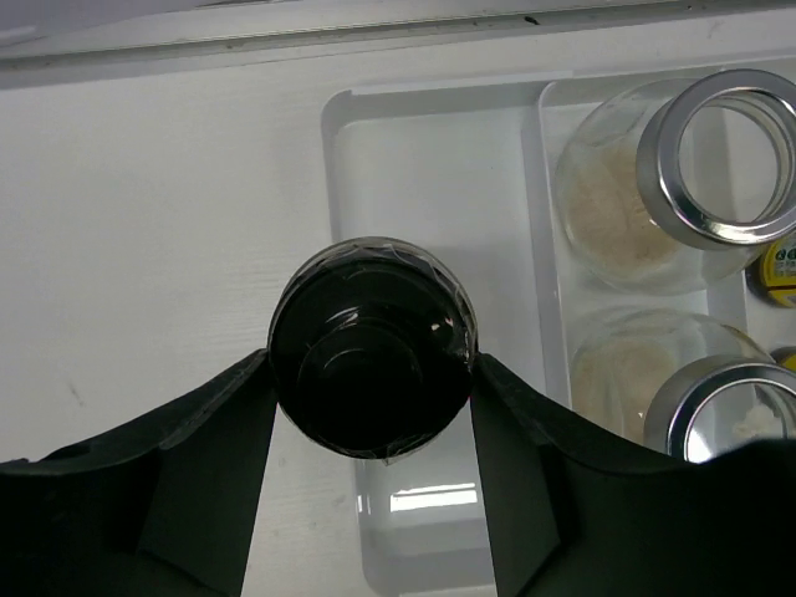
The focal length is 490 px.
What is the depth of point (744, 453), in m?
0.036
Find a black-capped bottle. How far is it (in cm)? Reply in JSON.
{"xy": [371, 348], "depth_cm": 11.8}
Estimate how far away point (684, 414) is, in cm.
18.5
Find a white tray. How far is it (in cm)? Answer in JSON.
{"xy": [335, 111], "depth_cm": 27.3}
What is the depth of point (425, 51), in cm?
29.4
